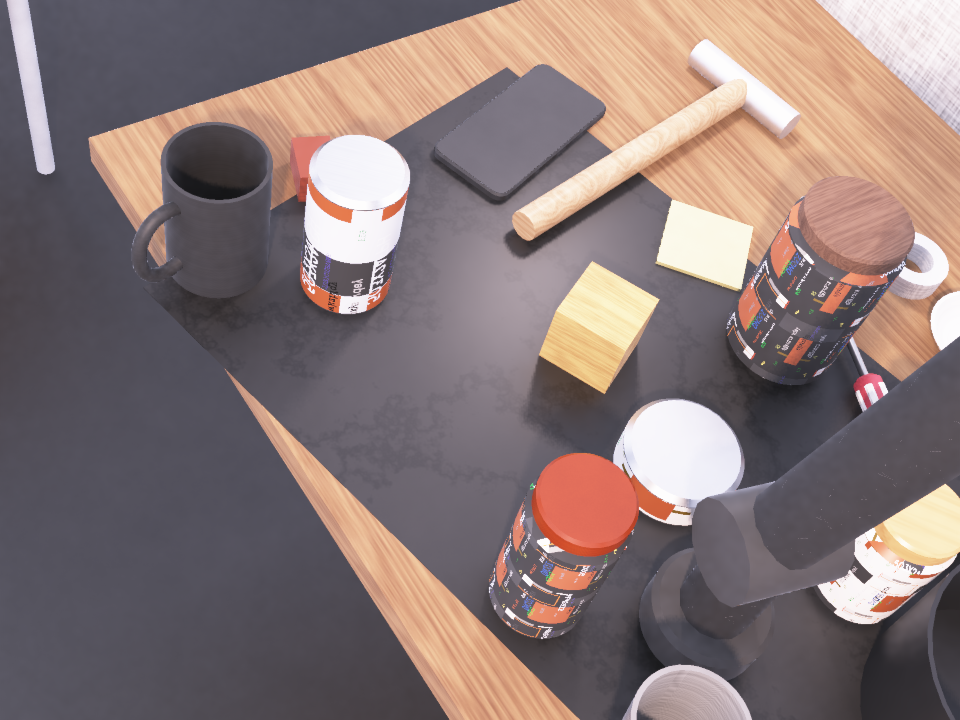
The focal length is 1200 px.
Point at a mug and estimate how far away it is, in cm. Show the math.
Position in the image: (209, 229)
Endpoints: (190, 290), (234, 124)
Apparent size = √((234 - 190)² + (290 - 124)²) = 172 px
True size ≈ 12.2 cm
Depth = focal length × true size / apparent size = 1200 × 12.2 / 172 = 85.1 cm
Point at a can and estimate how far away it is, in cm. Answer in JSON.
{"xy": [352, 222], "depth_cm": 77.6}
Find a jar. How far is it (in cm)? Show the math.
Position in the image: (820, 279)
Endpoints: (749, 368), (884, 189)
Apparent size = √((884 - 749)² + (368 - 189)²) = 224 px
True size ≈ 16.1 cm
Depth = focal length × true size / apparent size = 1200 × 16.1 / 224 = 86.2 cm
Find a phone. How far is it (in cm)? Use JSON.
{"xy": [519, 131], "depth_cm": 98.8}
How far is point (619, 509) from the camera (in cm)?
65.7
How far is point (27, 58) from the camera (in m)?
1.734
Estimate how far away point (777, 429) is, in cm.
87.5
